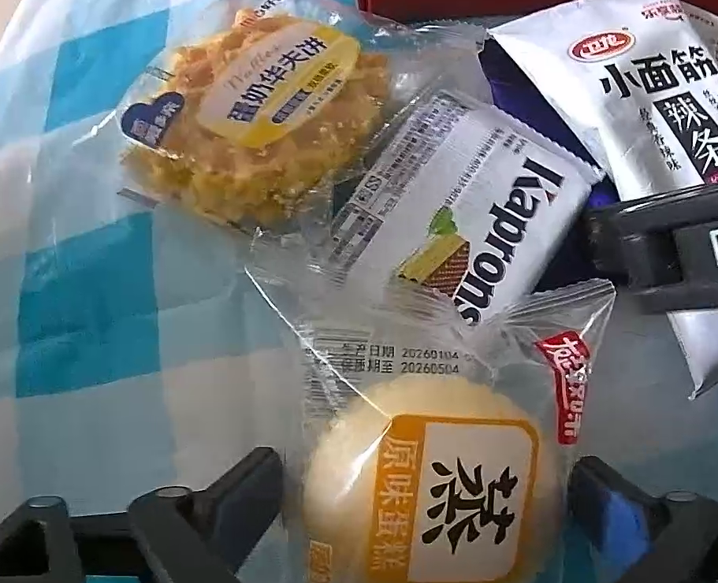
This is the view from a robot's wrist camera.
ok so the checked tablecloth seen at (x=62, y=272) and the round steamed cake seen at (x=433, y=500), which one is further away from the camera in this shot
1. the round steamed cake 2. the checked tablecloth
2
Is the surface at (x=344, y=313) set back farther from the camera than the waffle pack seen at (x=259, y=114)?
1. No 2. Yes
1
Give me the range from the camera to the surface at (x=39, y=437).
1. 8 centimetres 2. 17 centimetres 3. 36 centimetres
2
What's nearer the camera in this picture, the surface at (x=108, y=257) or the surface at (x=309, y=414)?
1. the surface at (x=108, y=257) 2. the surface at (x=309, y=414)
2
